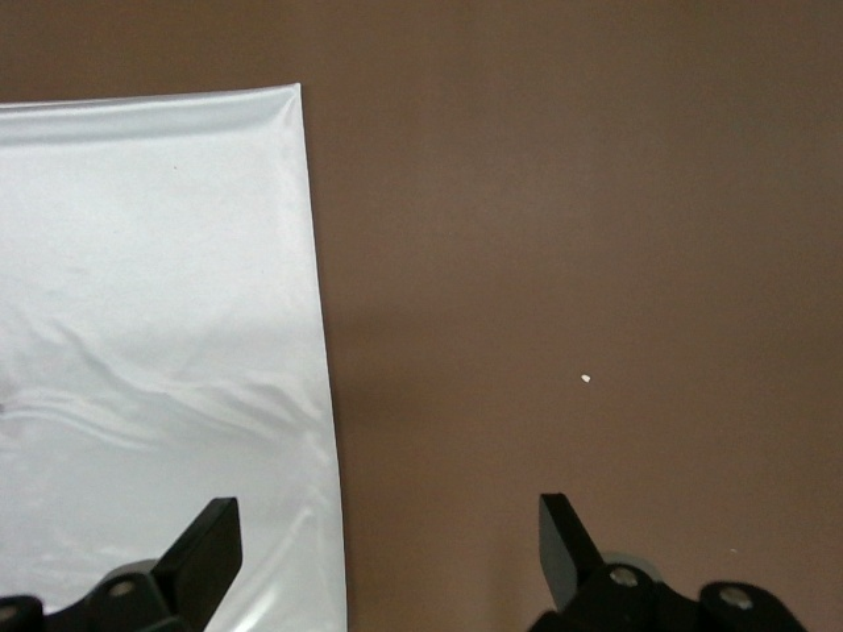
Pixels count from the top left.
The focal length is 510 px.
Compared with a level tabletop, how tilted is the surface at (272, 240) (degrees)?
0
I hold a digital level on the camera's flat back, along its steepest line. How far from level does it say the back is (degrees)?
7
